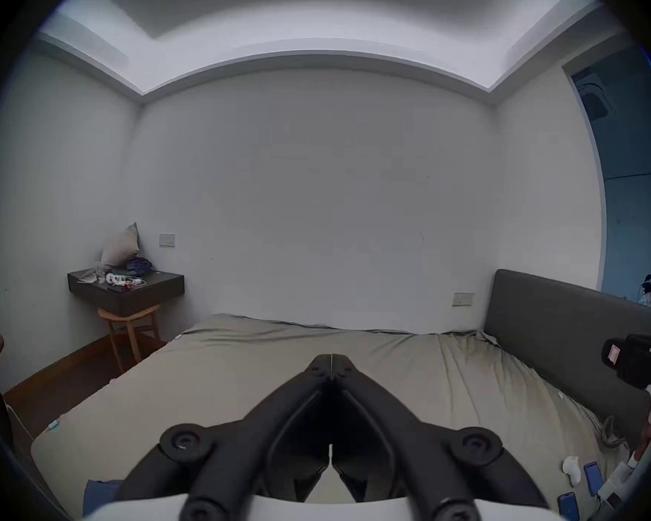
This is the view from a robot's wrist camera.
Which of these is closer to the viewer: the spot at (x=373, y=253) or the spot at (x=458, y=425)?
the spot at (x=458, y=425)

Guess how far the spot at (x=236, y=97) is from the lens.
1.18 meters

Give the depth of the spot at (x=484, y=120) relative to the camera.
1.11 meters

